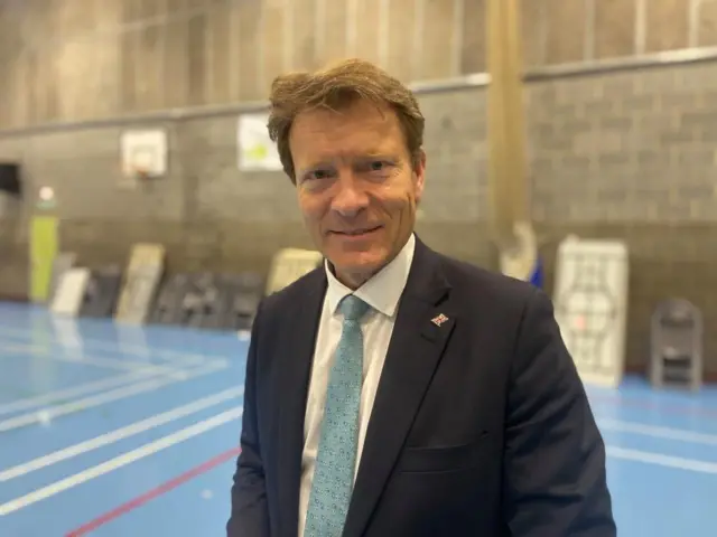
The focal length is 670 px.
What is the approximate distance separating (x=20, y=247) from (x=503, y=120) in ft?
27.3

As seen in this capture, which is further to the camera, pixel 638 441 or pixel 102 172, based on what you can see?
pixel 102 172

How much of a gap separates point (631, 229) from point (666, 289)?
58 centimetres

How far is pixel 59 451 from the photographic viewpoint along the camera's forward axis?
13.0 feet

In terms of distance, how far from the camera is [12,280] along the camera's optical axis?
422 inches

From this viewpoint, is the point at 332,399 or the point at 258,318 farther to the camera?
the point at 258,318

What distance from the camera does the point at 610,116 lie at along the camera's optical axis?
19.1ft

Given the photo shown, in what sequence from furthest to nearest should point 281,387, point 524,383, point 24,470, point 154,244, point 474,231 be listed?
point 154,244 > point 474,231 > point 24,470 > point 281,387 > point 524,383

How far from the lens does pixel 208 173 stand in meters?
8.55

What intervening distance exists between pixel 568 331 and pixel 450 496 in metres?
4.84

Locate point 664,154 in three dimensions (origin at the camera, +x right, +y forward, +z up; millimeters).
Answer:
(2562, 5609, 951)

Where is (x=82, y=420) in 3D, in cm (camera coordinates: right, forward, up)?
(-186, 453, -102)

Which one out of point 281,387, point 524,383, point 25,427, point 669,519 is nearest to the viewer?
point 524,383

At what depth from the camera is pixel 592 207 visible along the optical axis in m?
5.96

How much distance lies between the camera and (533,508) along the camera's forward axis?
1.14 m

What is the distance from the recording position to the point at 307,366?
54.8 inches

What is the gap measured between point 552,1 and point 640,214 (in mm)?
2091

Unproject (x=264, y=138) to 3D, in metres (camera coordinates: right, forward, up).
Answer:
(-1.11, 7.98, 1.55)

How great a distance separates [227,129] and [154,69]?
1.62 metres

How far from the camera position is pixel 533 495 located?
114 centimetres

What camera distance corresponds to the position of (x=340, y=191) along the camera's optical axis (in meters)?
1.25

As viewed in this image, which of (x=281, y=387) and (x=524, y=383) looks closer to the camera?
(x=524, y=383)

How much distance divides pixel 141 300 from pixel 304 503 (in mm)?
7887
